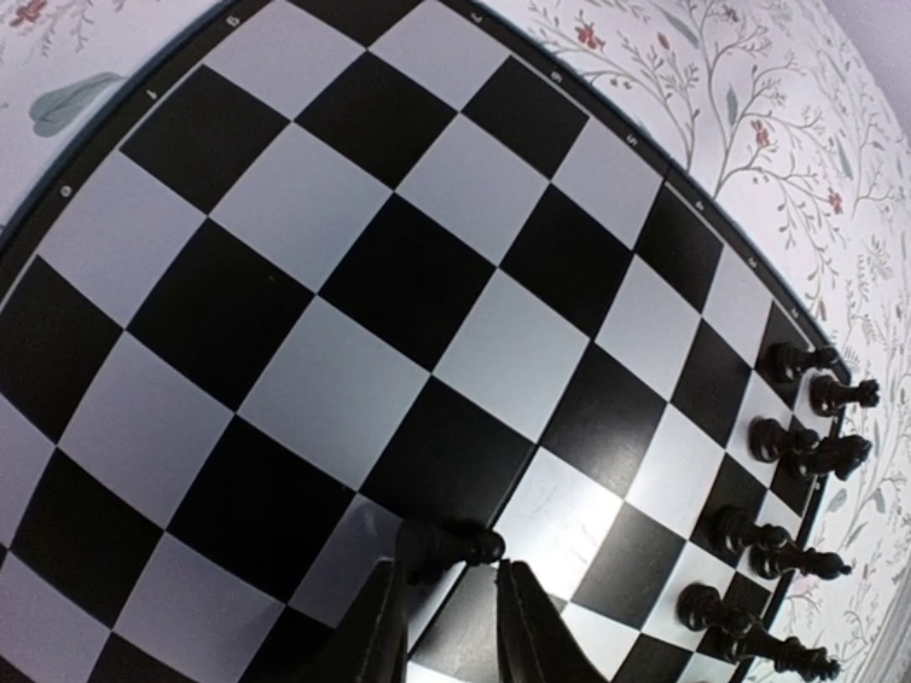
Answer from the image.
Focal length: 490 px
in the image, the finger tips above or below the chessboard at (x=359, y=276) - Below
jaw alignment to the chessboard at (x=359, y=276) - Left 21 mm / up 52 mm
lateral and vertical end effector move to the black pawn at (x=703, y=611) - Right 78 mm / down 42 mm
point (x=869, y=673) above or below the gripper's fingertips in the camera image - Below
